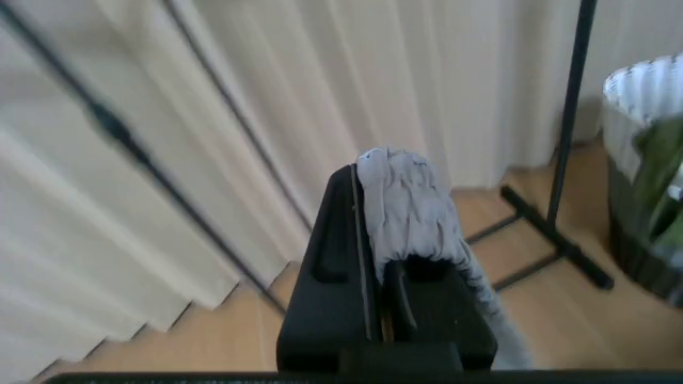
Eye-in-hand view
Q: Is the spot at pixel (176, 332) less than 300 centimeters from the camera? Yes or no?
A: Yes
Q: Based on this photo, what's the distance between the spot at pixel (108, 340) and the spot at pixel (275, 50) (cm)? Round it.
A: 121 centimeters
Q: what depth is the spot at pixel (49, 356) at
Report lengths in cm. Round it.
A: Close to 119 centimeters.
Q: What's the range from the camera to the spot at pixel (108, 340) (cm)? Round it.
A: Its depth is about 127 centimeters.
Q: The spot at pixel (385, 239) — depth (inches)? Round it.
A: 4 inches from the camera.
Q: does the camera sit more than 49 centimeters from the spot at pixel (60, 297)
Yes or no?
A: Yes
